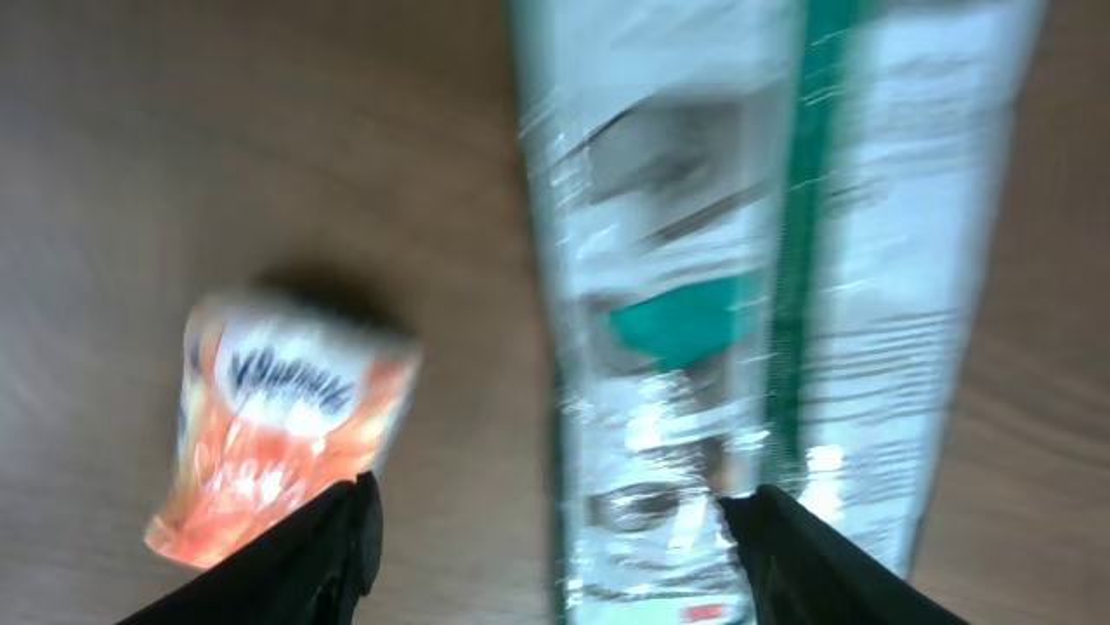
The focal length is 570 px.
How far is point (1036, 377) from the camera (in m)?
0.199
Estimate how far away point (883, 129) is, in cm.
14.8
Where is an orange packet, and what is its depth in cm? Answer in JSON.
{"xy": [299, 379], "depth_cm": 14.2}
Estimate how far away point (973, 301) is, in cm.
18.7
